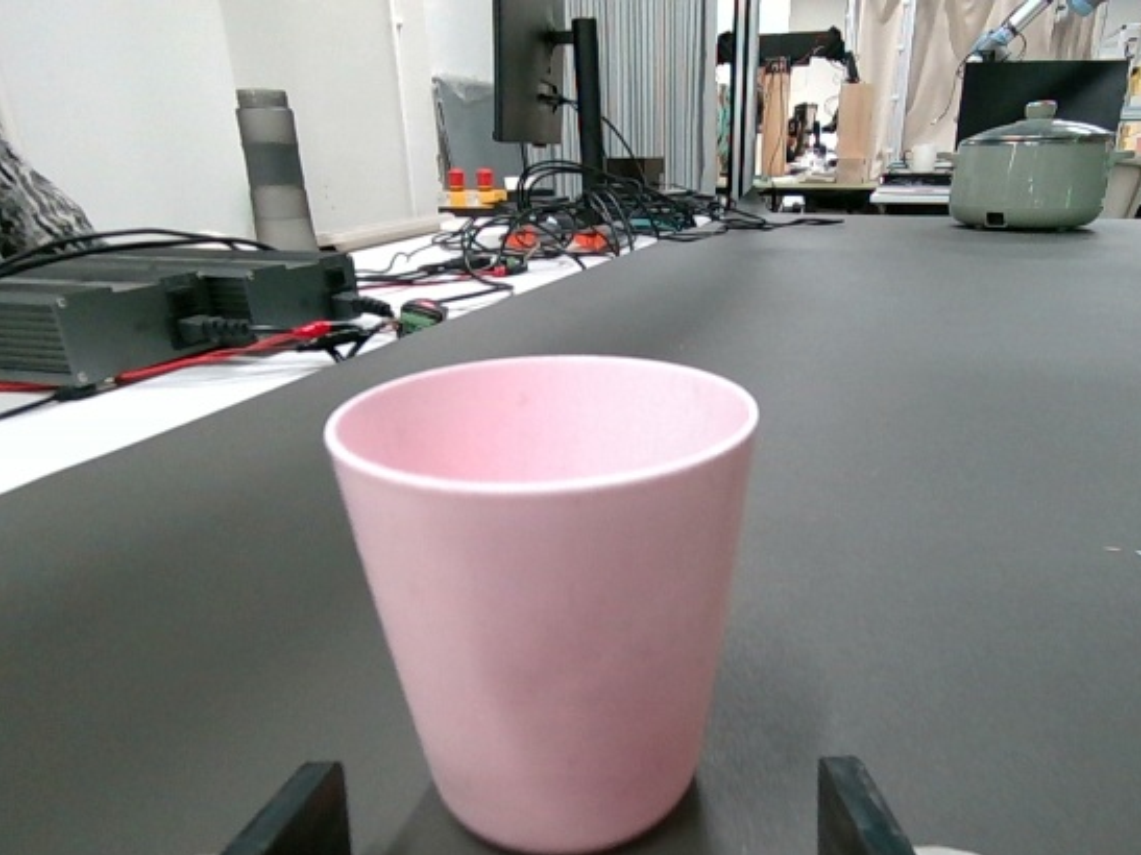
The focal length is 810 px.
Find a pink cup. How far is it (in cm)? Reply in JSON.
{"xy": [545, 505], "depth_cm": 11.2}
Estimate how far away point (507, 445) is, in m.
0.18
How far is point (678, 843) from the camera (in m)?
0.16
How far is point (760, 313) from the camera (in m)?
0.67
